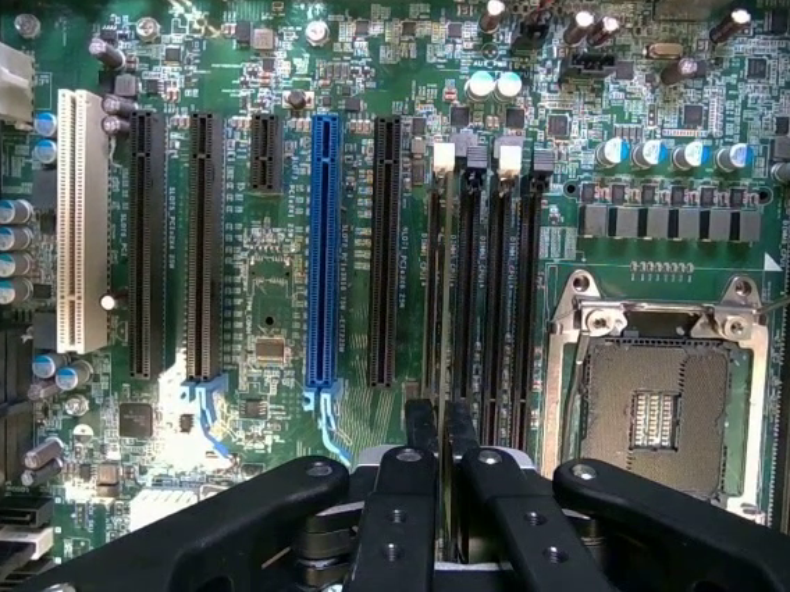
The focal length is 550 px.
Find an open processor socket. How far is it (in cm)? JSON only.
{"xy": [653, 410], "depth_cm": 19.0}
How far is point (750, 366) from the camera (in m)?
0.19
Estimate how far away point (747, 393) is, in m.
0.19
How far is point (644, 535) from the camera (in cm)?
9.0
